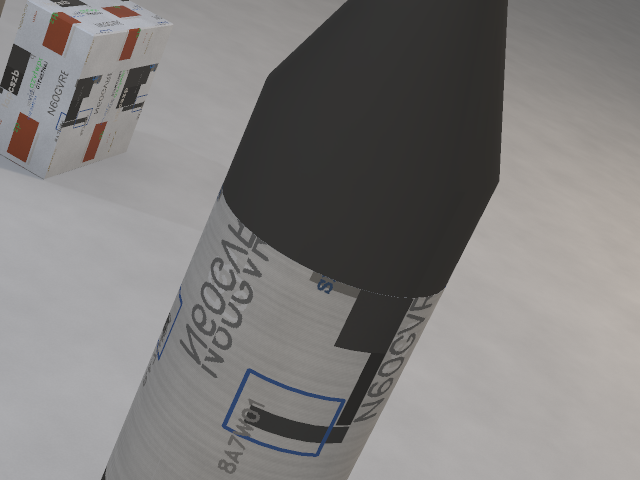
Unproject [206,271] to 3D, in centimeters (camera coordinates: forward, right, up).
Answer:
(35.3, -3.4, -0.9)

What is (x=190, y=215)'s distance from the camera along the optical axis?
716 millimetres

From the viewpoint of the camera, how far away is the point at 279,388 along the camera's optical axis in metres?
0.346

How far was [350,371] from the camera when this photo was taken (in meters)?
0.347

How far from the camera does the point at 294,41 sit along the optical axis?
1208 mm

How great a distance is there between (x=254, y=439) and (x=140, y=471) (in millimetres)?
44

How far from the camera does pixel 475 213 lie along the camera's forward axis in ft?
1.120

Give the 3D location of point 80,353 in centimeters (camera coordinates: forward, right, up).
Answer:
(53.2, -10.8, -5.1)

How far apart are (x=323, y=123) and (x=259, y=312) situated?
0.059 m

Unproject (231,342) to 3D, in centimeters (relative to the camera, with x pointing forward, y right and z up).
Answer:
(34.6, -2.6, -3.0)

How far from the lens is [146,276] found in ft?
2.044

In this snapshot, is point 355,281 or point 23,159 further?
point 23,159

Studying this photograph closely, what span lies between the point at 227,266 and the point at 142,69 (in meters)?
0.401

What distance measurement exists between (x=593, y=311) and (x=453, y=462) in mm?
309

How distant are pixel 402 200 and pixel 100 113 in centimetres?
41.1

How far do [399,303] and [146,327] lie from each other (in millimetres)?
260

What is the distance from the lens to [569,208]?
1.070m

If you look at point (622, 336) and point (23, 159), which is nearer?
point (23, 159)

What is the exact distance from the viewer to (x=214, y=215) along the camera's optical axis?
0.357m

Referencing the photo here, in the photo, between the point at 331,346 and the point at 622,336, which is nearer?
the point at 331,346

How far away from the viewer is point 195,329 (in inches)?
13.97

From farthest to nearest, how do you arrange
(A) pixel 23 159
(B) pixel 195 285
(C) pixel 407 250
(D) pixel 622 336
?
(D) pixel 622 336 > (A) pixel 23 159 > (B) pixel 195 285 > (C) pixel 407 250

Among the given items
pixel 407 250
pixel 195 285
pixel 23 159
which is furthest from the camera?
pixel 23 159
